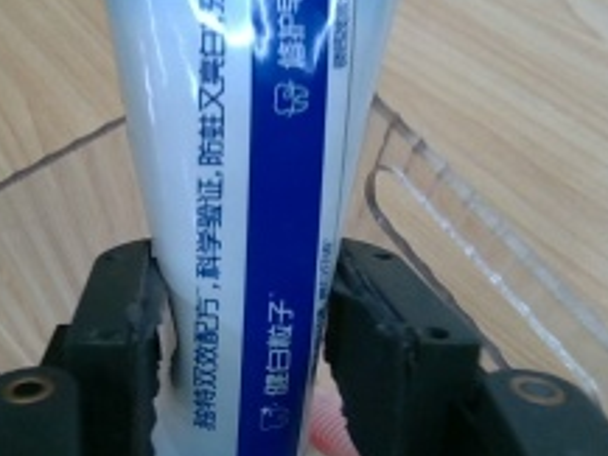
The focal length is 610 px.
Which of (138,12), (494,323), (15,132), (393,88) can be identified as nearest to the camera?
(138,12)

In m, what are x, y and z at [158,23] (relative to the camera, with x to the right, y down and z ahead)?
(-0.017, -0.025, 0.072)

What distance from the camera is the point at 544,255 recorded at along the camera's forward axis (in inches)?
9.39

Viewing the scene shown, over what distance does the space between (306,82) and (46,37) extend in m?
0.254

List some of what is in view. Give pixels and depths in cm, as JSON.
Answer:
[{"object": "toothpaste tube", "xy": [242, 130], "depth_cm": 7.4}]

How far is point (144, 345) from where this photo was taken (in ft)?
0.232

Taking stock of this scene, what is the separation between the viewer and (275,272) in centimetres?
7.9

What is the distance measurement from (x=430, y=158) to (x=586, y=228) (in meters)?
0.062

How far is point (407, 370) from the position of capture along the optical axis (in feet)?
0.246

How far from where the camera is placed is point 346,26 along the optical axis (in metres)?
0.074

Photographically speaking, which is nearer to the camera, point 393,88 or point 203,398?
point 203,398

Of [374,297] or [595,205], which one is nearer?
[374,297]

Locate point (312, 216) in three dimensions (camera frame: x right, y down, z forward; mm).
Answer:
(1, -1, 79)

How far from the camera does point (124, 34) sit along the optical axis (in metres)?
0.075

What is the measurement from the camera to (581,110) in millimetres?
282

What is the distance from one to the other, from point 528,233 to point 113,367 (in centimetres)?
20.4

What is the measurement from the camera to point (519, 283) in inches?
9.09
